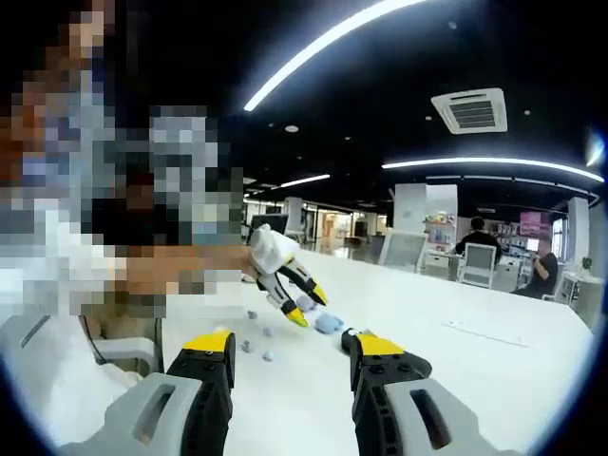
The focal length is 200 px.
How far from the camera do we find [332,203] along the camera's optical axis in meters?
4.795

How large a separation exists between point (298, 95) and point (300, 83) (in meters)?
0.268

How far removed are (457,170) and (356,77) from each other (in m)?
3.535

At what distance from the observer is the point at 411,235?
1452 millimetres

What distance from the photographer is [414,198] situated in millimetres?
4731

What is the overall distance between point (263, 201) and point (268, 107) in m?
2.574

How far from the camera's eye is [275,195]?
15.871 ft

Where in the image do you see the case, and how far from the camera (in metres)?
(329, 323), 0.390 metres

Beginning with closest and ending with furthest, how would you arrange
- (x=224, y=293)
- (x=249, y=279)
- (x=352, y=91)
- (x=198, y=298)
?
(x=198, y=298), (x=224, y=293), (x=249, y=279), (x=352, y=91)

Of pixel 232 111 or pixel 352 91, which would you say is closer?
pixel 352 91

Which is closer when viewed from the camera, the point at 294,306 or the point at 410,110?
the point at 294,306

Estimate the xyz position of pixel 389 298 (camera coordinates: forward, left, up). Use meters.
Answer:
(0.609, -0.320, -0.198)

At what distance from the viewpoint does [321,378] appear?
24.5cm

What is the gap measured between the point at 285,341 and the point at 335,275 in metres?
0.597

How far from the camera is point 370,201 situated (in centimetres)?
479.2

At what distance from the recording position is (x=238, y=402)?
7.17 inches

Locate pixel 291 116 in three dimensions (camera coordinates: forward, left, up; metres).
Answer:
(2.714, 0.073, 1.946)

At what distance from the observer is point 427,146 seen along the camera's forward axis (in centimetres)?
269.1
